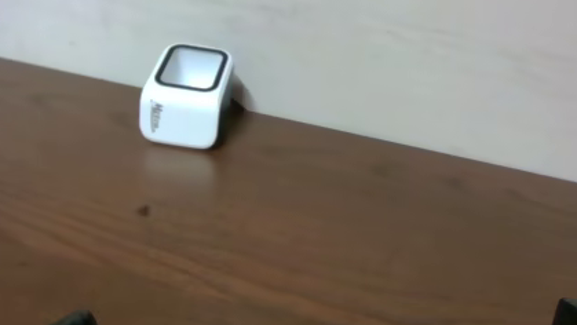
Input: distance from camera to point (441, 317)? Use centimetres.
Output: around 33 cm
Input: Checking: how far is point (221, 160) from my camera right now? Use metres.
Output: around 0.50 m
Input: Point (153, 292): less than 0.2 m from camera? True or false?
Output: false
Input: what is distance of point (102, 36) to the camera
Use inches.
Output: around 26 in
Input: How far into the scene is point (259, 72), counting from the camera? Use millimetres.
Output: around 612 mm
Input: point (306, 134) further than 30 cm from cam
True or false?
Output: true
